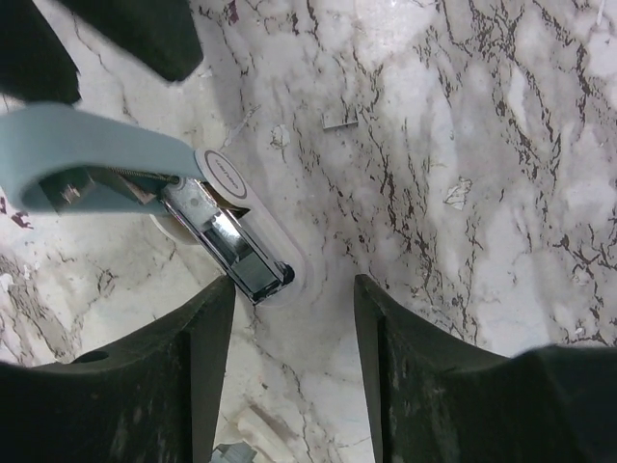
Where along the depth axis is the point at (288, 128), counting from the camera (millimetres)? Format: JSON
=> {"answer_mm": 140}
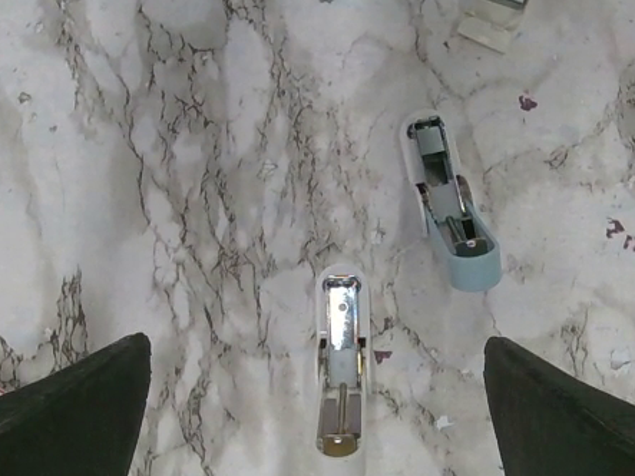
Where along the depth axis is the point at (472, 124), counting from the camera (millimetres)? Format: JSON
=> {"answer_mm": 298}
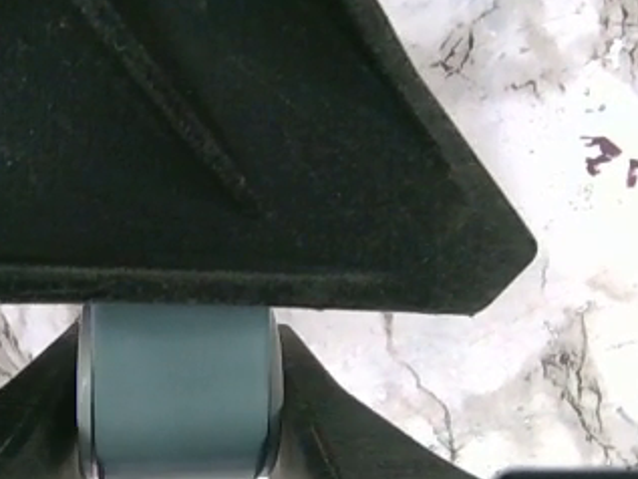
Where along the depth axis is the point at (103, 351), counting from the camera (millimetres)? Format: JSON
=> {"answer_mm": 114}
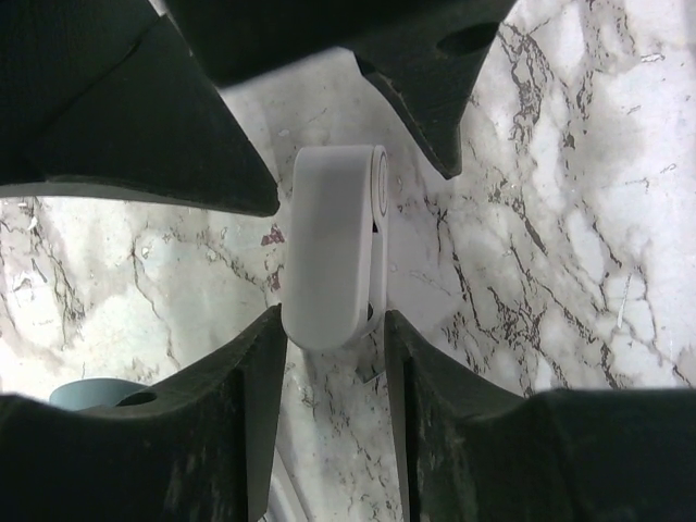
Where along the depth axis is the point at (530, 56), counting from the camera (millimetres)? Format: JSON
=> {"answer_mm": 141}
